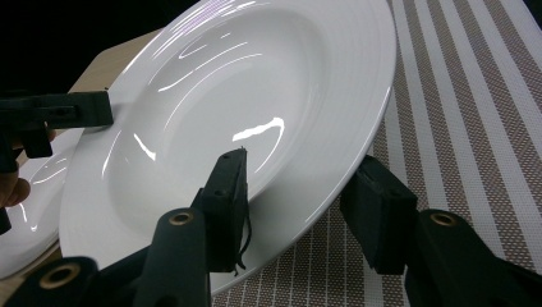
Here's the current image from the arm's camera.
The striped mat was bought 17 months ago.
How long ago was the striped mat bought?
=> 17 months ago
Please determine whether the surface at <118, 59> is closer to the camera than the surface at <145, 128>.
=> no
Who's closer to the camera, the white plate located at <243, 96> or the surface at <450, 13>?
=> the white plate located at <243, 96>
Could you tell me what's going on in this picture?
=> Black gripper fingers are around a tilted, glossy white plate above a striped surface, with another white plate and part of a hand at the left.
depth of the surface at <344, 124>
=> 8.9 centimeters
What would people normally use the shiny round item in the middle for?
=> Serving or eating food
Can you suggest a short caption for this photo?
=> Gripper handling a white plate
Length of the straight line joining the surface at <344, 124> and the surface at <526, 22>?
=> 27.6 centimeters
